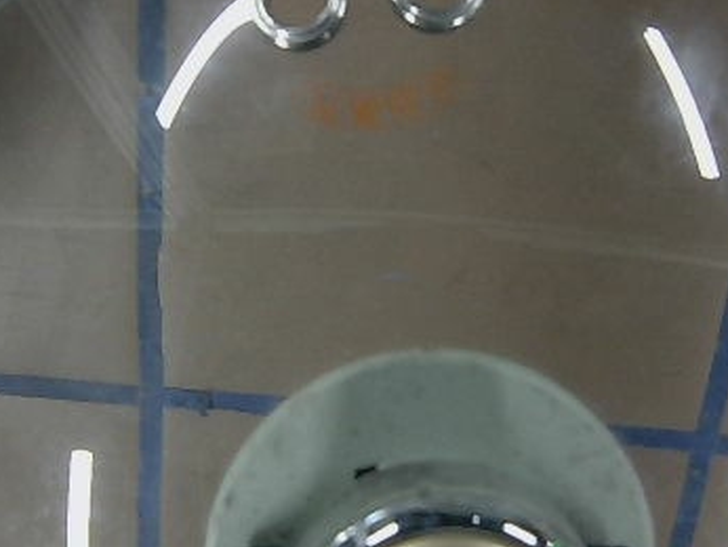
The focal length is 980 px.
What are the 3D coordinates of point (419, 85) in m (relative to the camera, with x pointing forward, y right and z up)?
(0.346, 0.020, 0.067)

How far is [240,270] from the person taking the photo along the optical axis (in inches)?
15.33

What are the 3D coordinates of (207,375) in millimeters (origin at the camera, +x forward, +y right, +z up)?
(406, -65, -42)

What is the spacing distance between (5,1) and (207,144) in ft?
0.549

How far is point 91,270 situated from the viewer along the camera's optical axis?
1.266 feet

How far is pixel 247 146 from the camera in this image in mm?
364

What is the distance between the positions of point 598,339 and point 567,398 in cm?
24.5

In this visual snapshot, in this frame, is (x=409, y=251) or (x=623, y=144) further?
(x=409, y=251)

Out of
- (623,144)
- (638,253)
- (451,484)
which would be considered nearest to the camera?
(451,484)

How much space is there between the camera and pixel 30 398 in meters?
0.396

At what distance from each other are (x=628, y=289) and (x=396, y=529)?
27.2 centimetres

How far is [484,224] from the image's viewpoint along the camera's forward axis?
0.375 metres

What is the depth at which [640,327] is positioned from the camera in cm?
39.3

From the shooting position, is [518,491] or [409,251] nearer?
[518,491]

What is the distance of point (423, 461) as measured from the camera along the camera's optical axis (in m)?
0.153

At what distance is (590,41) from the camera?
0.313m

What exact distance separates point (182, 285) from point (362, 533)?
0.270 m

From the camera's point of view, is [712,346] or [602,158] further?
[712,346]

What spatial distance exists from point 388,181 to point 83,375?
0.150 m

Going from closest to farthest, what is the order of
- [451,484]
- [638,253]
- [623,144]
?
[451,484] → [623,144] → [638,253]

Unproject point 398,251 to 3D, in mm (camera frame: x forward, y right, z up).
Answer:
(381, 14, 9)

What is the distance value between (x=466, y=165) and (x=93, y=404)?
181 millimetres

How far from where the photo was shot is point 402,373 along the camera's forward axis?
6.20 inches
